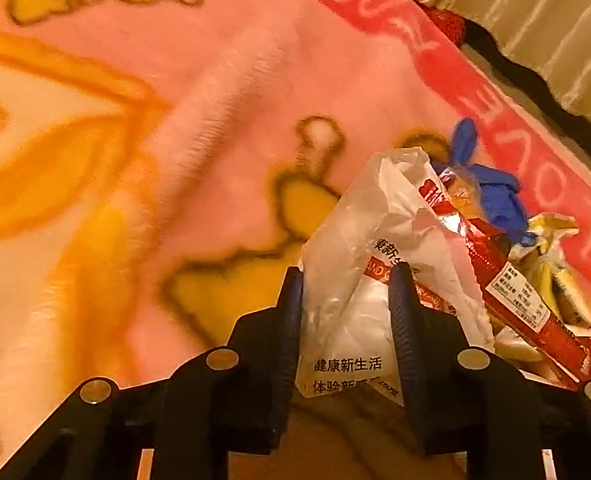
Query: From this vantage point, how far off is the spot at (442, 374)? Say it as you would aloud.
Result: three inches
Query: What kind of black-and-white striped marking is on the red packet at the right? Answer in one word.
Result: Barcode
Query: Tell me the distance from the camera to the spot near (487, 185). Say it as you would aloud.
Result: nine inches
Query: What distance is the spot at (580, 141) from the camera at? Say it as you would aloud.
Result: forty-eight inches
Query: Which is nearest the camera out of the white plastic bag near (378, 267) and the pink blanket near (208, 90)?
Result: the white plastic bag
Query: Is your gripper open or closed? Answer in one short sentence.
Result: My gripper is open, with a gap between its jaws.
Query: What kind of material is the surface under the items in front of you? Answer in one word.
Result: Fabric
